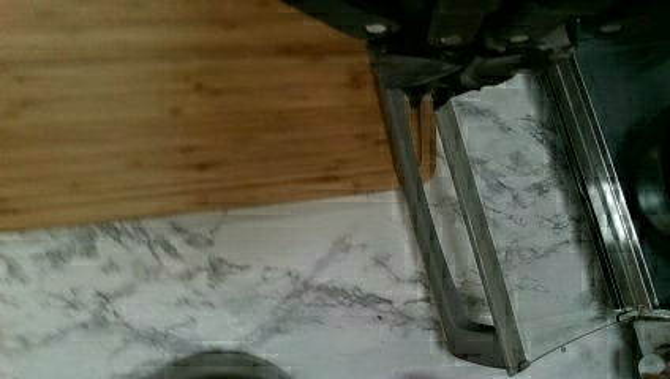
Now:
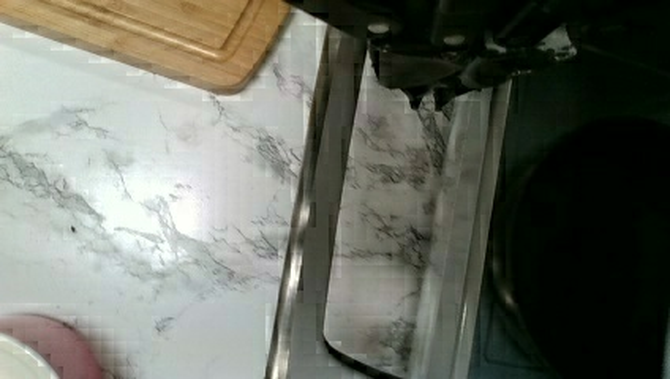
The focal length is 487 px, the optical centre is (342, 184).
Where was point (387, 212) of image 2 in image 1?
[552, 214]
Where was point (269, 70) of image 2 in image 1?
[437, 155]
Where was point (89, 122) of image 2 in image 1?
[352, 243]
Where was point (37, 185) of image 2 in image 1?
[344, 299]
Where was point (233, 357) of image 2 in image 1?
hidden
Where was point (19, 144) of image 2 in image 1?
[320, 278]
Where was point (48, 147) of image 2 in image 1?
[338, 272]
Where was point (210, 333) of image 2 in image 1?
hidden
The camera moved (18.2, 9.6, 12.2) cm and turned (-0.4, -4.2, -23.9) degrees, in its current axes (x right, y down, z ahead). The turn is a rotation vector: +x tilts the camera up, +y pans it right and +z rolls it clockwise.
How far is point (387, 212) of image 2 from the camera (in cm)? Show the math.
Same point in image 1: (552, 214)
Lens distortion: small
Without the rotation = (552, 214) rotated by (0.4, 4.2, 23.9) degrees = (564, 304)
Disparity in x = 564 − 387 = 177 px
Pixels from centre = 564 − 342 = 222 px
Depth = (focal length × move right − pixels from centre × move ahead) / disparity = (487 × 18.2 − 222 × 12.2) / 177 = (8863.4 − 2708.4) / 177 = 6155 / 177 = 34.8 cm
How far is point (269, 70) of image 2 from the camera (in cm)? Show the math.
Same point in image 1: (437, 155)
Lens distortion: small
Without the rotation = (437, 155) rotated by (0.4, 4.2, 23.9) degrees = (478, 200)
Disparity in x = 478 − 269 = 209 px
Pixels from centre = 478 − 342 = 136 px
Depth = (focal length × move right − pixels from centre × move ahead) / disparity = (487 × 18.2 − 136 × 12.2) / 209 = (8863.4 − 1659.2) / 209 = 7204.2 / 209 = 34.5 cm
